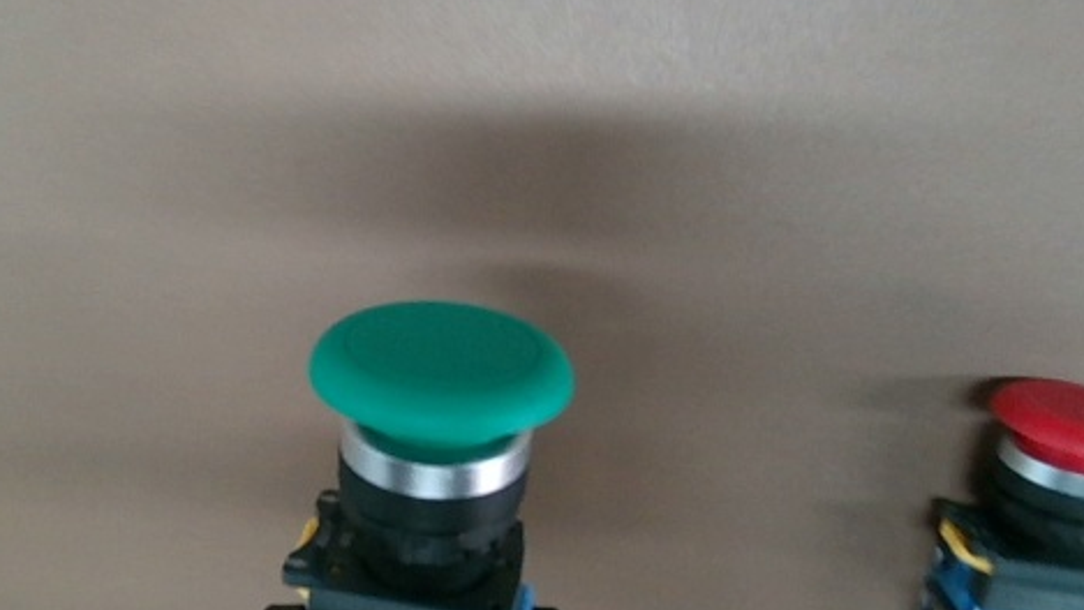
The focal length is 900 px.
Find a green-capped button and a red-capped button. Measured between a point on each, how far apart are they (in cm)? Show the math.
Green-capped button: pixel (456, 377), depth ≈ 13.2 cm
Red-capped button: pixel (1073, 426), depth ≈ 20.9 cm
Offset in the image plane ≈ 14.5 cm
Depth offset = 20.9 − 13.2 = 7.7 cm
Straight-line distance = √(offset in the image plane² + depth offset²) = √(14.5² + 7.7²) = 16.4 cm
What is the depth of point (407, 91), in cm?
23.0
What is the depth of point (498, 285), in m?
0.242
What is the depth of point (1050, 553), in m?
0.218
